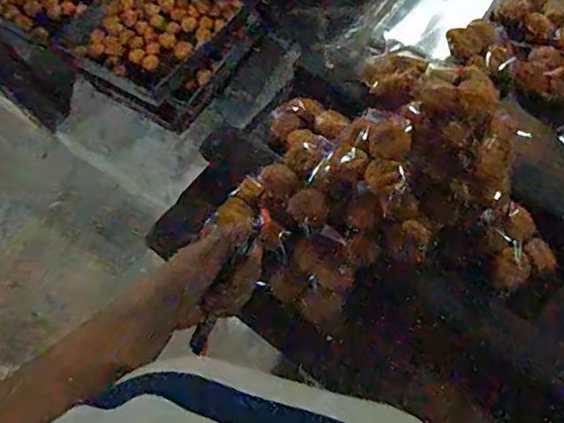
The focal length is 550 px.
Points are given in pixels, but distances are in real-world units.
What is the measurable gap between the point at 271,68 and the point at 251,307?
36.7 centimetres

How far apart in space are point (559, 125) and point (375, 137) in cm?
31.2

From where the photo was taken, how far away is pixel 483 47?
0.761 meters

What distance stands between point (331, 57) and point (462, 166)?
290 millimetres

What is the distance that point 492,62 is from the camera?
75.6 cm

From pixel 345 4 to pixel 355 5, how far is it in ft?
0.052

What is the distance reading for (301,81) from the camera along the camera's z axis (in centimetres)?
82.6

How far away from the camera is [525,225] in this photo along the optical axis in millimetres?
655

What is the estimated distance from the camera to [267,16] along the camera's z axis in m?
0.782

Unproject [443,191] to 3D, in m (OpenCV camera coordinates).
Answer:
(0.194, -0.023, 0.638)

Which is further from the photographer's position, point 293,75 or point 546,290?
point 293,75

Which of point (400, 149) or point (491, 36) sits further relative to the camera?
point (491, 36)

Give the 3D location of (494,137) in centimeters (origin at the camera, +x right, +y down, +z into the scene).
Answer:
(25.2, -8.7, 62.0)

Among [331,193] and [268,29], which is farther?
[268,29]

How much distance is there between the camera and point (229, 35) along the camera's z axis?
77.9 centimetres

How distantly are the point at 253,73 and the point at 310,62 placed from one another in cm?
8.8

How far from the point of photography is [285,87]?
82.5cm

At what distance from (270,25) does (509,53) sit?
358 millimetres

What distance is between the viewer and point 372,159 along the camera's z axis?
2.044 feet

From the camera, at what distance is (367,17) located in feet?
2.626

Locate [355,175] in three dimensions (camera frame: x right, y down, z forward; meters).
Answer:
(0.086, -0.042, 0.633)
